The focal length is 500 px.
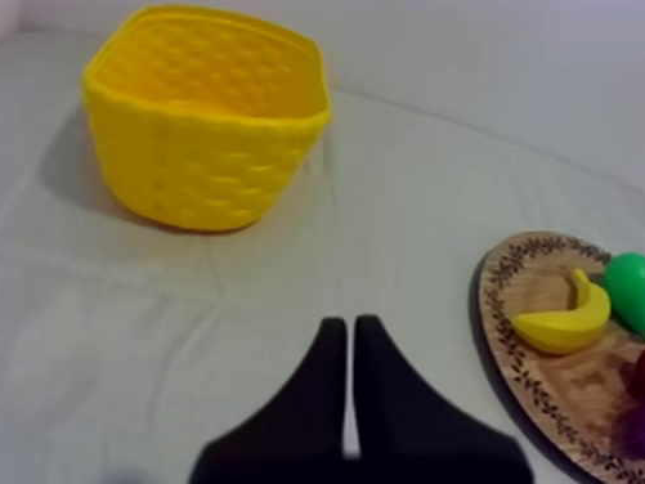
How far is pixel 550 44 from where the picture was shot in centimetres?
60.3

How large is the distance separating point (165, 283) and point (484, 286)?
27.7cm

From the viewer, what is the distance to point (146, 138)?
327mm

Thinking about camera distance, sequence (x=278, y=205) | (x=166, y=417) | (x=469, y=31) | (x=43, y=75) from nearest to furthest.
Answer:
(x=166, y=417)
(x=278, y=205)
(x=43, y=75)
(x=469, y=31)

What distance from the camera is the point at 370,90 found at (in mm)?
668

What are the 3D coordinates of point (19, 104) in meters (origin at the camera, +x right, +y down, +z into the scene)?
(-0.339, -0.153, 0.468)

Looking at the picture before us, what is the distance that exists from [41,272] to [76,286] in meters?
0.032

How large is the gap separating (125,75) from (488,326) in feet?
1.286

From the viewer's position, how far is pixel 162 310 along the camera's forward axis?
0.345 metres

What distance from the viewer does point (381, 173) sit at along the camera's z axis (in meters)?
0.549

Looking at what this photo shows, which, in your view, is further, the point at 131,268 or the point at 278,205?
the point at 278,205

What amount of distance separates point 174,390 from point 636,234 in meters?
0.641

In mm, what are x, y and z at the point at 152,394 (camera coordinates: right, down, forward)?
(-109, 97, 294)

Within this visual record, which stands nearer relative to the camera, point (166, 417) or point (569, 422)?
point (166, 417)

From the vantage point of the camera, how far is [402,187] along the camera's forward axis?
0.538 meters

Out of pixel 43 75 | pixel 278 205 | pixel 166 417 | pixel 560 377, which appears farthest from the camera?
pixel 43 75

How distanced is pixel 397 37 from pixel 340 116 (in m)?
0.137

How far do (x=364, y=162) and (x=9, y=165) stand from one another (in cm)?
37.7

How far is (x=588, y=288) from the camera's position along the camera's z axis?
450 millimetres

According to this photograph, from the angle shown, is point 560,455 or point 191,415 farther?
point 560,455

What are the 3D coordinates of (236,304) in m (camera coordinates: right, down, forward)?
(-0.065, 0.047, 0.368)

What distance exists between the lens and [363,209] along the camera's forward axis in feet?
1.624

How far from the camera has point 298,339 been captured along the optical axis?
36.0 cm
